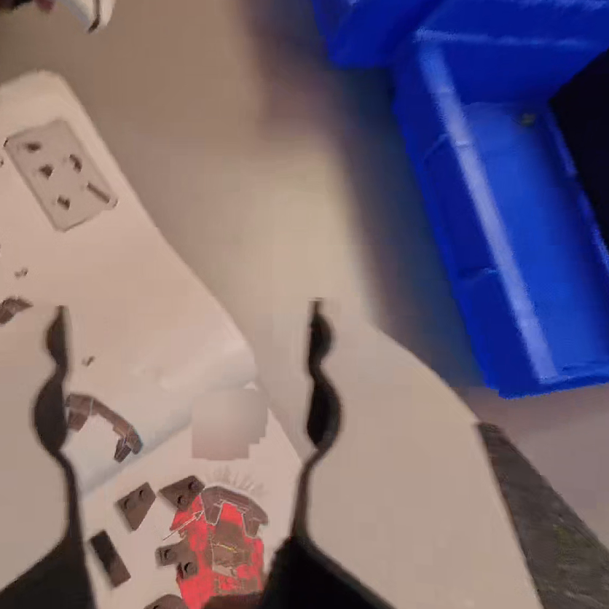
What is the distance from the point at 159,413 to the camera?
0.251 m

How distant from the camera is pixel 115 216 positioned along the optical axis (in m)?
0.289

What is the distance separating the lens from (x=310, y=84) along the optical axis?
1.242 ft

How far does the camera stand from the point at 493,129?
42.7cm

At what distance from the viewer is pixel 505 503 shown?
0.274ft
